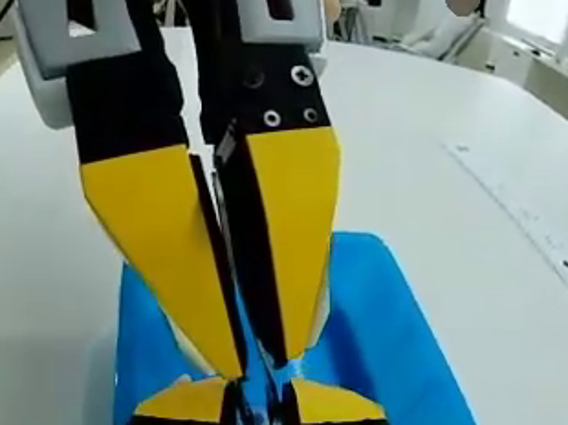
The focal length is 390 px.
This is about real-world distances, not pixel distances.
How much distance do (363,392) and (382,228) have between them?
14.2 cm

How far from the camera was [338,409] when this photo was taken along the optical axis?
0.287 feet

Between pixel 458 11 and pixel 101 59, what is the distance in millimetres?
2228

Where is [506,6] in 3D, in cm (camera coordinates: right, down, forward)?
(256.9, -231.5, 342.6)

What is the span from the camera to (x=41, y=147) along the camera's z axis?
0.295 meters

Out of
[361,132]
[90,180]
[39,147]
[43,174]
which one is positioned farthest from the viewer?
[361,132]

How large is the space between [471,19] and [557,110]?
1.326m

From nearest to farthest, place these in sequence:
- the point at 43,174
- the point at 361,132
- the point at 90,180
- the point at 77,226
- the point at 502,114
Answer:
the point at 90,180, the point at 77,226, the point at 43,174, the point at 361,132, the point at 502,114

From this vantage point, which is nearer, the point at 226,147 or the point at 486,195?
the point at 226,147

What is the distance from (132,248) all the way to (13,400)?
5.58 inches

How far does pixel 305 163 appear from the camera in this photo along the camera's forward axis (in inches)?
3.14

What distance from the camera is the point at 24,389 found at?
0.139m

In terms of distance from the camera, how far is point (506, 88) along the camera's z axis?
2.791 feet

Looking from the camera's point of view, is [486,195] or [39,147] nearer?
[39,147]

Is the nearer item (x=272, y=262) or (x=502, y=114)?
(x=272, y=262)

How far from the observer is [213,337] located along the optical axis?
7.2 cm

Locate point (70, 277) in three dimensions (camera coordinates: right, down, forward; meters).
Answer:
(-0.123, 0.038, 0.198)

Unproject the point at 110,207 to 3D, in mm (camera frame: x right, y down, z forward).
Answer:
(-31, -1, 66)

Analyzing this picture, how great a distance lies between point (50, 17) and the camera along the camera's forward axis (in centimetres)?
6.6

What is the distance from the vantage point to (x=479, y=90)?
28.86 inches

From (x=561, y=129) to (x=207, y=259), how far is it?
2.943 feet

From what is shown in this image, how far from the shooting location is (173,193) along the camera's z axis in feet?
0.228

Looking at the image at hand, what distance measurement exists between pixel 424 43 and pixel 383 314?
200.6 cm
